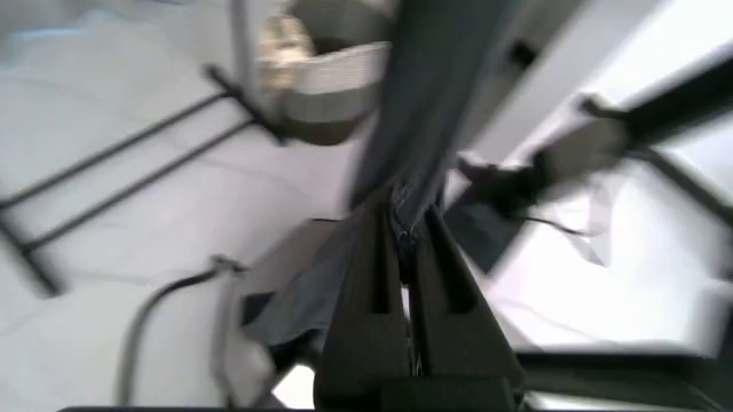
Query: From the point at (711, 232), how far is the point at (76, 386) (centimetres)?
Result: 224.2 cm
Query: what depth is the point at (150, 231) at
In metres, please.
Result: 1.004 m
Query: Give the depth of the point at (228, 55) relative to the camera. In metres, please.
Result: 1.353 m
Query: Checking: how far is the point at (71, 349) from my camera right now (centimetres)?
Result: 84.2 cm
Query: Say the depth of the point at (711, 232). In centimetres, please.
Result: 154.5 cm
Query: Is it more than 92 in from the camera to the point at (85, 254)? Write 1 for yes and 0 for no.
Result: 0
